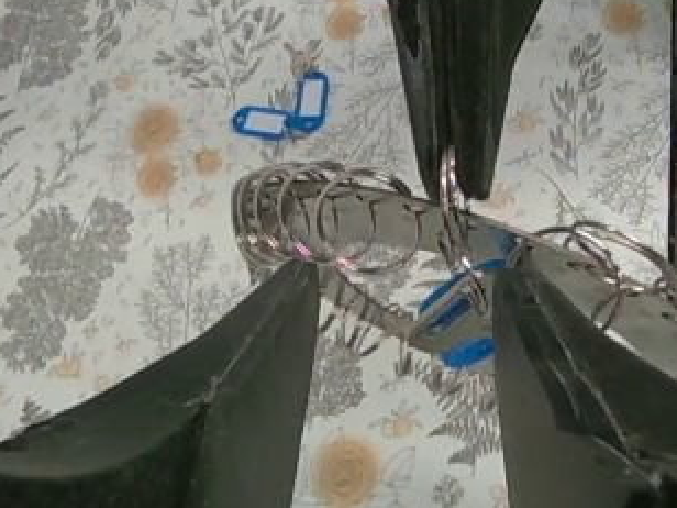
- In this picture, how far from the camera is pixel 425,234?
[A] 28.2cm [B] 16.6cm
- [B] 16.6cm
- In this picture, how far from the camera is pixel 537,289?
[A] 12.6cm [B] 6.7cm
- [A] 12.6cm
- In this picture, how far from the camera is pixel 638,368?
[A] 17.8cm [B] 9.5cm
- [B] 9.5cm
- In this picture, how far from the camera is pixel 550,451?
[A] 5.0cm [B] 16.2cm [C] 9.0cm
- [C] 9.0cm
